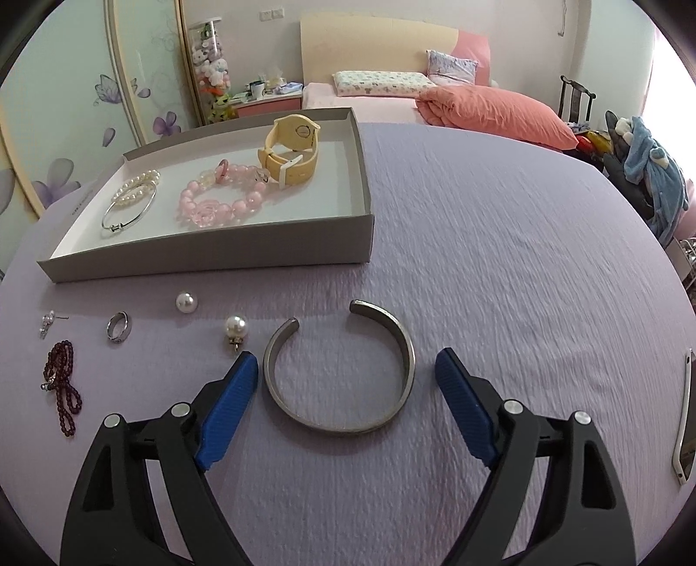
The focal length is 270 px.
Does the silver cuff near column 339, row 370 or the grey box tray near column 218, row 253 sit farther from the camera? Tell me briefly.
The grey box tray.
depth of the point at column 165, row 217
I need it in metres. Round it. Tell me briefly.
0.19 m.
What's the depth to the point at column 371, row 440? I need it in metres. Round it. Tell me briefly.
Somewhere near 0.10 m.
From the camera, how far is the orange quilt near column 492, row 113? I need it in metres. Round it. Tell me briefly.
Roughly 0.79 m.
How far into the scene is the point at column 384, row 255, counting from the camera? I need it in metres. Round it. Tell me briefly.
Estimated at 0.16 m.
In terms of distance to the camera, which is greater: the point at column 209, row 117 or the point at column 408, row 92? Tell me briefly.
The more distant is the point at column 209, row 117.
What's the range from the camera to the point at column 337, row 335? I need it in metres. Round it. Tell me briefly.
It's roughly 0.13 m from the lens.
